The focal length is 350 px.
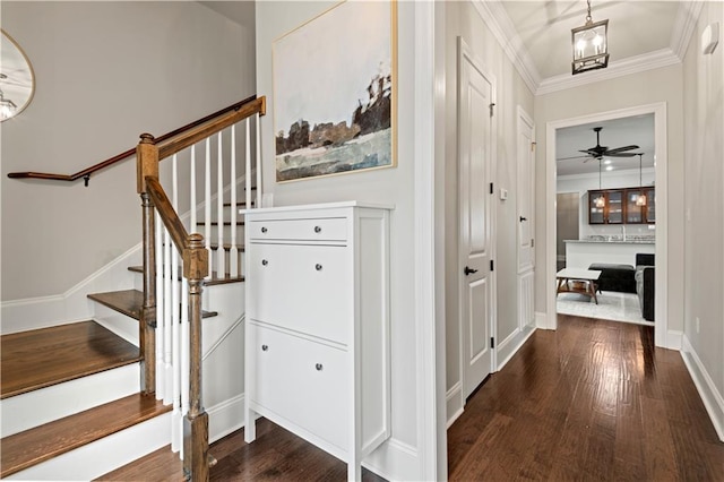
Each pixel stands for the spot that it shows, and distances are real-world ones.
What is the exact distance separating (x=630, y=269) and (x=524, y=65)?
4.77 metres

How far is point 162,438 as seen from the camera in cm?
171

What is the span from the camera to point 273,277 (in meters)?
1.81

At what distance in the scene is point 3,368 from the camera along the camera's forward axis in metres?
1.78

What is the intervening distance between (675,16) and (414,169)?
3125 mm

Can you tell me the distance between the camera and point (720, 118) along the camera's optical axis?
6.99 ft

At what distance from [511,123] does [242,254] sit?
282cm

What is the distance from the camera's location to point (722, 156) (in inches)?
81.6

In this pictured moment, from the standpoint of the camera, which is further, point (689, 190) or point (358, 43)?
point (689, 190)

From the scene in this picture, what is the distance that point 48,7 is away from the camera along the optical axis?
8.26ft

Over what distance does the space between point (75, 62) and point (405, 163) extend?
278 cm

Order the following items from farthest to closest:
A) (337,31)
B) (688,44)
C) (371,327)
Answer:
(688,44)
(337,31)
(371,327)

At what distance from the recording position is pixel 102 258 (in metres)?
2.77

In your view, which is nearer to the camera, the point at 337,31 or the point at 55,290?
the point at 337,31

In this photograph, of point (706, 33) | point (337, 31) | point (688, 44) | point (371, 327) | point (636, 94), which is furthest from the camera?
point (636, 94)

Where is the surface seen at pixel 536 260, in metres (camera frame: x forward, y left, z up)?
(4.15, -2.09, -0.24)

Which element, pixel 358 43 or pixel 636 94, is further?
pixel 636 94

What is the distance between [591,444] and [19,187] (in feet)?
13.0

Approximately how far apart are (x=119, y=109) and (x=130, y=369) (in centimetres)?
220

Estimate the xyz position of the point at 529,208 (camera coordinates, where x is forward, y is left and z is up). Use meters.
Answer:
(3.94, -1.91, 0.37)

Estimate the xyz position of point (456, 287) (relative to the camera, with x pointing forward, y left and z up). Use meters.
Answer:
(2.16, -0.59, -0.29)

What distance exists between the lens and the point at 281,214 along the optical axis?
175 cm

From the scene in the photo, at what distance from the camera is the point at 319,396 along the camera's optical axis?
1.58 metres
